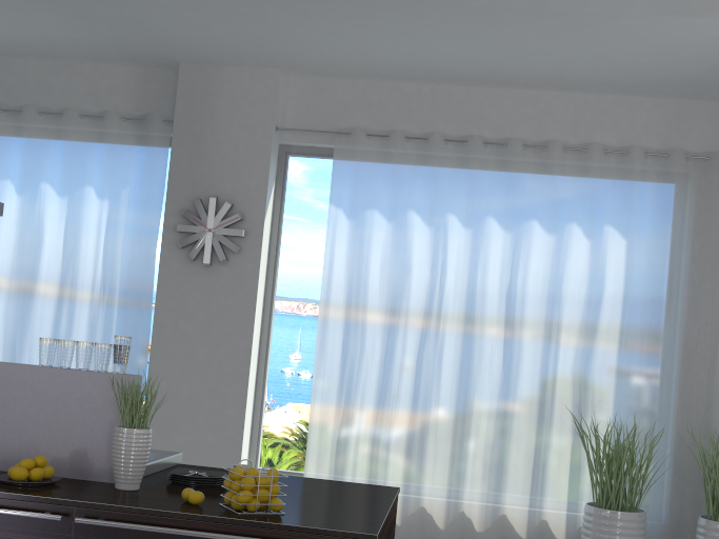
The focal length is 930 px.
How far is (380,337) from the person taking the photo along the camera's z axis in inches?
262

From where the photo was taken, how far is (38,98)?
7229 millimetres

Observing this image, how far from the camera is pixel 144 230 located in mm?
6928

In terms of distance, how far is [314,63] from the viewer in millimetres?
6700

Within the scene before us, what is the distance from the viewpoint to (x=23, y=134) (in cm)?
709

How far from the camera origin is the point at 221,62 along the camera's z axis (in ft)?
22.6

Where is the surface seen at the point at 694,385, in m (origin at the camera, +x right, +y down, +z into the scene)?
(2.31, 0.80, 6.40)

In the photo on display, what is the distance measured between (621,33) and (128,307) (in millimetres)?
3875

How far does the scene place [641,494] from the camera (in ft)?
19.5

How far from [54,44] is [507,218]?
350cm

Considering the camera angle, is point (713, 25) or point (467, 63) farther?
point (467, 63)

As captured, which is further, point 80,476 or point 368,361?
point 368,361

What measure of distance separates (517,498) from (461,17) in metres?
3.25

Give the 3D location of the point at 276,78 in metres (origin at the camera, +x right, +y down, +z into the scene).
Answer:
(-0.61, -1.39, 6.89)

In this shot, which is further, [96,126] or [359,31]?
[96,126]

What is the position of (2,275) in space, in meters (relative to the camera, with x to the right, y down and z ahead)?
(-2.68, 0.05, 7.03)

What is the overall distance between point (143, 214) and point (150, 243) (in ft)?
0.73

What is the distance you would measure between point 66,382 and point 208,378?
9.45 feet

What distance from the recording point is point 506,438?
6.56m

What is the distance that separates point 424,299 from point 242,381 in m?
1.43

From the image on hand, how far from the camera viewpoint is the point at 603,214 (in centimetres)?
664

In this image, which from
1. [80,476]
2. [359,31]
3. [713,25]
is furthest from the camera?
[359,31]

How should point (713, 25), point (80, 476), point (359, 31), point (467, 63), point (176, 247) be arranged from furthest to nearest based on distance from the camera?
1. point (176, 247)
2. point (467, 63)
3. point (359, 31)
4. point (713, 25)
5. point (80, 476)
